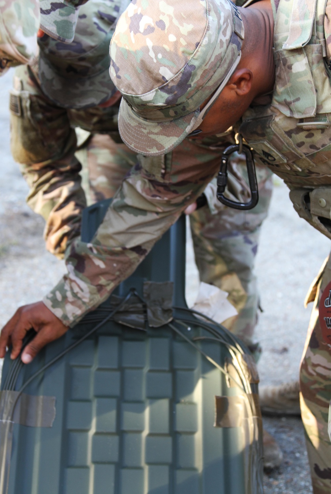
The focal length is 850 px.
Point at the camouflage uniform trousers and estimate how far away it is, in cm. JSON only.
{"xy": [208, 228], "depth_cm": 221.5}
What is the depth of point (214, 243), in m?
2.210
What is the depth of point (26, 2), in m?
1.609
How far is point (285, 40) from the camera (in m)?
1.438
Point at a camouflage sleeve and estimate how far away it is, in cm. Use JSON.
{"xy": [47, 160], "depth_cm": 212.8}
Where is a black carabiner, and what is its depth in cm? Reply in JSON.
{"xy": [250, 176], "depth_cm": 159.3}
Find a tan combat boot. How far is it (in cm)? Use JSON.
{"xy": [271, 452], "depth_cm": 194.9}
